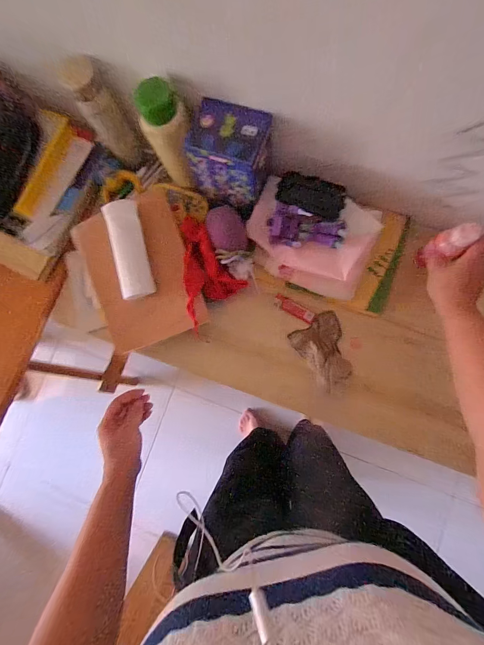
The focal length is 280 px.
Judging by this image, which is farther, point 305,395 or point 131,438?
point 305,395

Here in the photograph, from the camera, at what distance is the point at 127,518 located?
1.269 feet

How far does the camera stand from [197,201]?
0.541 m

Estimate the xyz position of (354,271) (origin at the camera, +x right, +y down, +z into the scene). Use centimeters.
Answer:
(18.7, -8.6, 47.0)

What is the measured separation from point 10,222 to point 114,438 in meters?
0.465

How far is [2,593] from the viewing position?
4.361 ft

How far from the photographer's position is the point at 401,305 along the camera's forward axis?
1.667 ft

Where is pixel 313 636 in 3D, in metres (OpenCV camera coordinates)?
(0.051, 0.222, 0.200)

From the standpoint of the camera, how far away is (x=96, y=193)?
590mm

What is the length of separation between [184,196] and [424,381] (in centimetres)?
55.8

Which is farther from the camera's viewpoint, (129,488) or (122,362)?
(122,362)

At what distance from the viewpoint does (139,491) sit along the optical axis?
3.737ft

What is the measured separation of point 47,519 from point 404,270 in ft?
6.621

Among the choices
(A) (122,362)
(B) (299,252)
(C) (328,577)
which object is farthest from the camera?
(A) (122,362)

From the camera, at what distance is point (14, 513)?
4.530 ft

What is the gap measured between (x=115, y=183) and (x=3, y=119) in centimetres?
22.5

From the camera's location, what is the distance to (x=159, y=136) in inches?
16.83

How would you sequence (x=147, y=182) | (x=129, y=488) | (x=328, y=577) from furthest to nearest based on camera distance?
(x=147, y=182), (x=129, y=488), (x=328, y=577)

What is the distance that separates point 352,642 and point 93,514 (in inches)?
12.18

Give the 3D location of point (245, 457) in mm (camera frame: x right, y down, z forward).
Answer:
(9, 349, 726)

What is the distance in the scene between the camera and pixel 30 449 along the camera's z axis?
1399 millimetres

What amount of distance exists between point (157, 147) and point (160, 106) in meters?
0.060

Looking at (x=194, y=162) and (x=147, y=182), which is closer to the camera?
(x=194, y=162)
